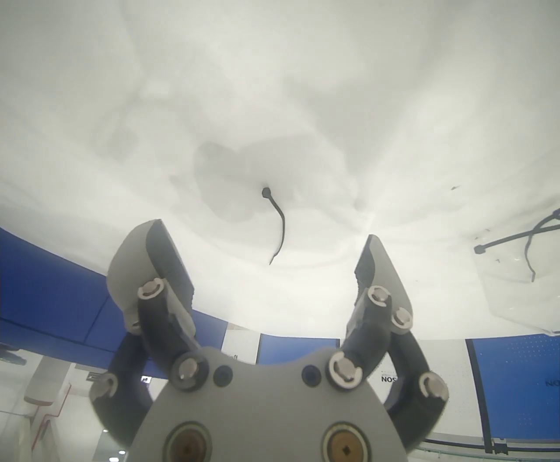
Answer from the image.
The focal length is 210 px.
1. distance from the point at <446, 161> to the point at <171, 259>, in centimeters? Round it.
14 cm.
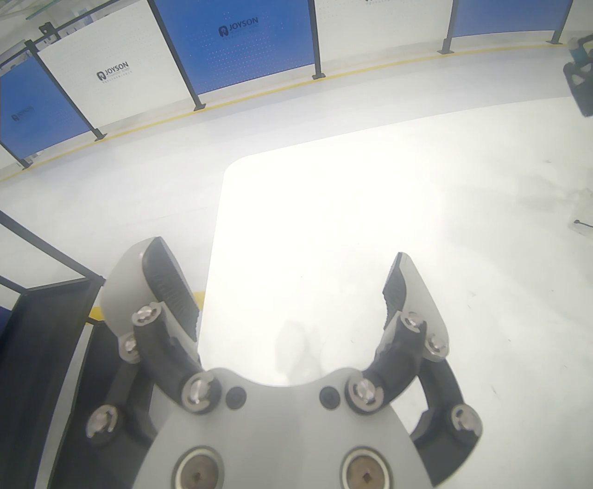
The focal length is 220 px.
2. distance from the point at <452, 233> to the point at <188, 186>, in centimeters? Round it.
180 cm.
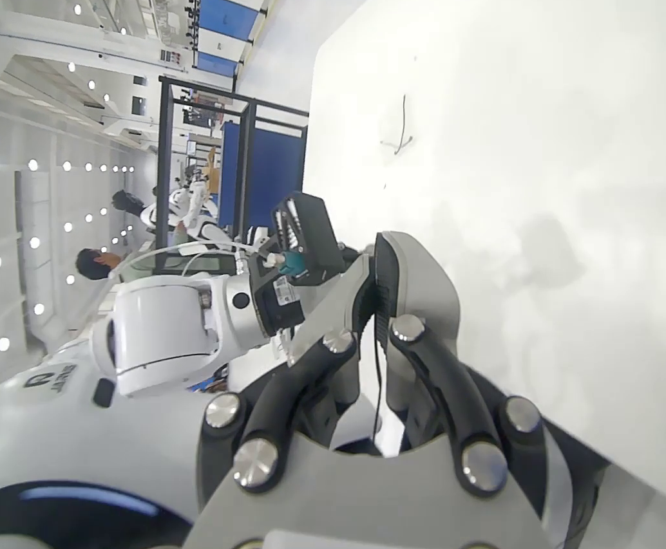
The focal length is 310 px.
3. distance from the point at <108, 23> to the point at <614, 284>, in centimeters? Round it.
693 cm.
